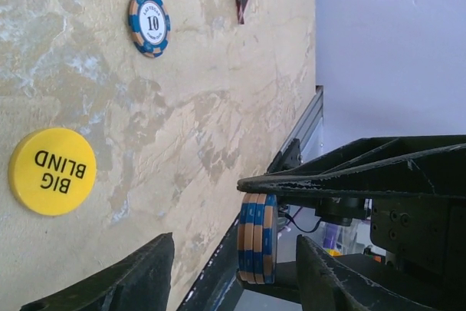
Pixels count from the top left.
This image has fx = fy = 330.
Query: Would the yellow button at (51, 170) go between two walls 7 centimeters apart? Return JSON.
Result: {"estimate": true}
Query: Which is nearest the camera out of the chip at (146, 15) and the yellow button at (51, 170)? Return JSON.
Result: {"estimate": "yellow button"}
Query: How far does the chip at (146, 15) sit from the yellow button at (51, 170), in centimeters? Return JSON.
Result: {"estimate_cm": 12.4}
